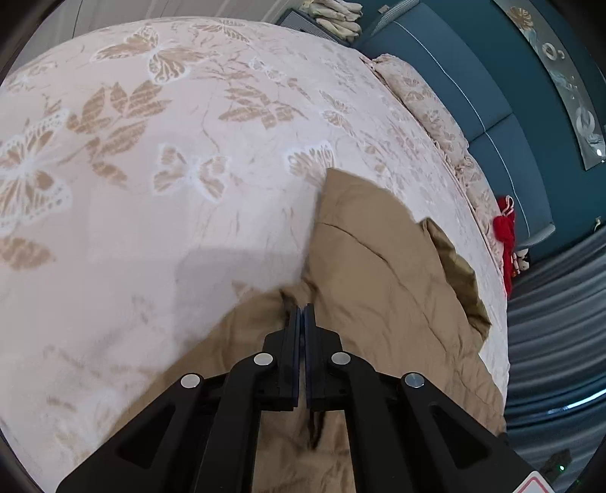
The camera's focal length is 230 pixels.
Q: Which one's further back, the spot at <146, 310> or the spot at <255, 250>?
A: spot at <255, 250>
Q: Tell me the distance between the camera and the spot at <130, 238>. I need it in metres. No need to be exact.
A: 0.12
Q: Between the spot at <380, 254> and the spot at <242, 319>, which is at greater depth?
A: spot at <380, 254>
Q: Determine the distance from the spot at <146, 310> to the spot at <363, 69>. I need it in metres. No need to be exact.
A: 1.01
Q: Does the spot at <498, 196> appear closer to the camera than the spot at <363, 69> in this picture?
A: no
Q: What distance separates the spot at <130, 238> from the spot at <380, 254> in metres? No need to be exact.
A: 0.19
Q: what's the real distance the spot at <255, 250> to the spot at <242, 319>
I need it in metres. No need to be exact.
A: 0.06
